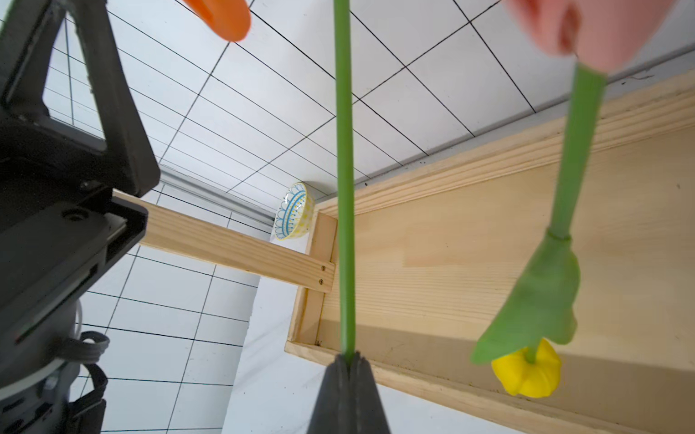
1. Is the camera more than 200 mm away from the point at (479, 125)?
Yep.
2. Is the camera more than 1000 mm away from the point at (280, 339)?
Nope.
3. Is the camera more than 300 mm away from the point at (321, 306)?
Yep.
4. Is the camera more than 300 mm away from the point at (162, 303)?
Yep.
